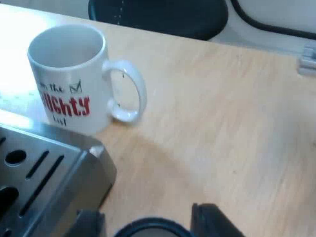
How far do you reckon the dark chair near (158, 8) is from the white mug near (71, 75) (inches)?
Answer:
24.8 inches
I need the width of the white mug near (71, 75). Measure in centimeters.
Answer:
10.0 centimeters
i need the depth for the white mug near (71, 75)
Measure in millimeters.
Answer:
378 millimeters
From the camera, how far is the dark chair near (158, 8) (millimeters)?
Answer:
938 millimeters
